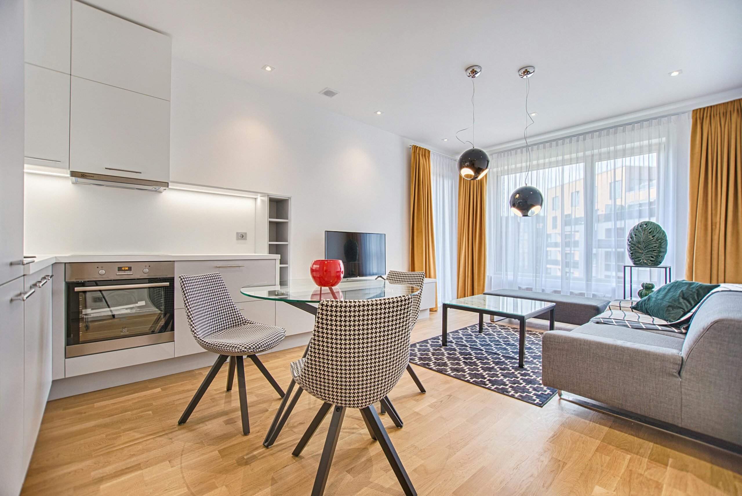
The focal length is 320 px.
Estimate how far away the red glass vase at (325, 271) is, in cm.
208.4
